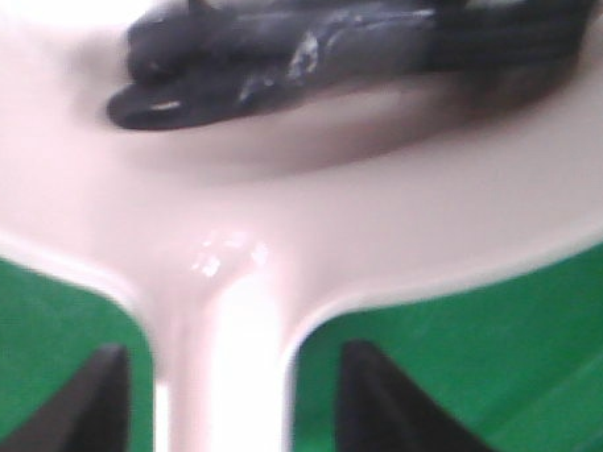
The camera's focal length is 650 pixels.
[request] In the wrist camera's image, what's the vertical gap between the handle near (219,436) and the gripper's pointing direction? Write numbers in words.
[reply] down: seven millimetres
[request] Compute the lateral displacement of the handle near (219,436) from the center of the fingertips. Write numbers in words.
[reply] left: three millimetres
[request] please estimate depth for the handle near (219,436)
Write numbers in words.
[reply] one hundred nineteen millimetres
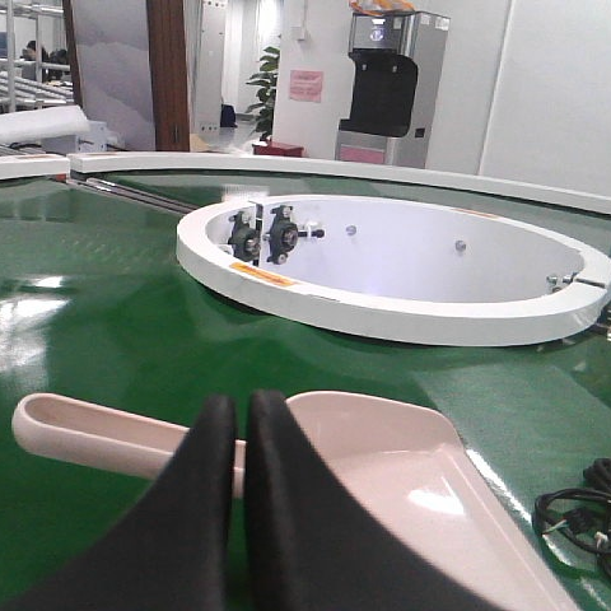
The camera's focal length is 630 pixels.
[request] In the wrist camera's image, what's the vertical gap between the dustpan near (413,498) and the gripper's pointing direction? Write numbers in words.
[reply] down: two hundred millimetres
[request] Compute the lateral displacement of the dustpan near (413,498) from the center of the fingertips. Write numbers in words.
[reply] right: one hundred eleven millimetres
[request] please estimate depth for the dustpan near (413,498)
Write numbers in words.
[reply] three hundred ninety-two millimetres
